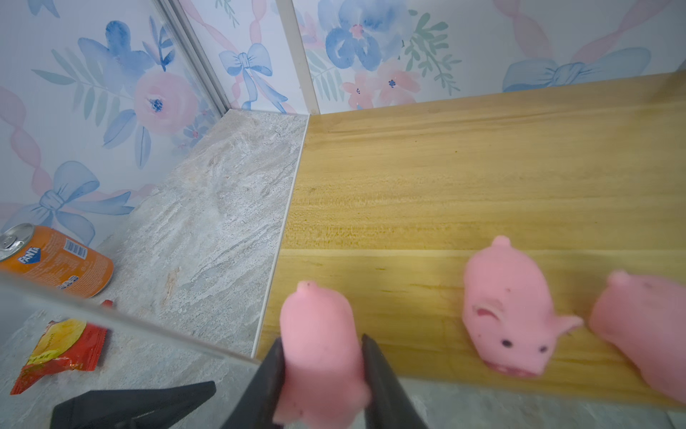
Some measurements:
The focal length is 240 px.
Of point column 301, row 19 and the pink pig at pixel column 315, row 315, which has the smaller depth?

The pink pig at pixel column 315, row 315, I think.

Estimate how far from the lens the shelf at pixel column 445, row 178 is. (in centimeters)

Around 16.0cm.

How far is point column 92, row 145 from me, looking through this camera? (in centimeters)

44.3cm or so.

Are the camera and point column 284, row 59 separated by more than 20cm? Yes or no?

Yes.

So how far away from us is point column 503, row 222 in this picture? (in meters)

Approximately 0.135m.

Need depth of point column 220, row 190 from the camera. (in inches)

Roughly 17.8in from the viewpoint.

